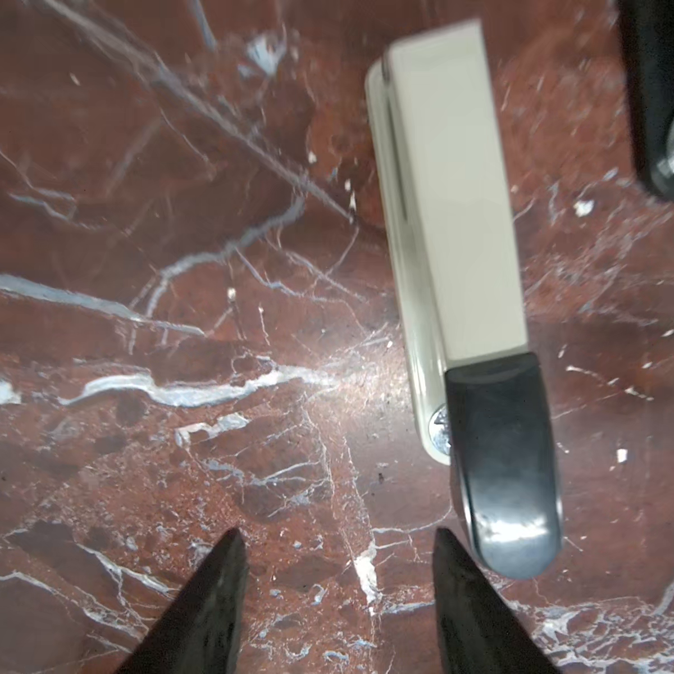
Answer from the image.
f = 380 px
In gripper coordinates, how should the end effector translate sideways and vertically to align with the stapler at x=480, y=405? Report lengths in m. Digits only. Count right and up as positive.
[0.039, 0.027]
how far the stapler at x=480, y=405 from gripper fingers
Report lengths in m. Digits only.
0.052
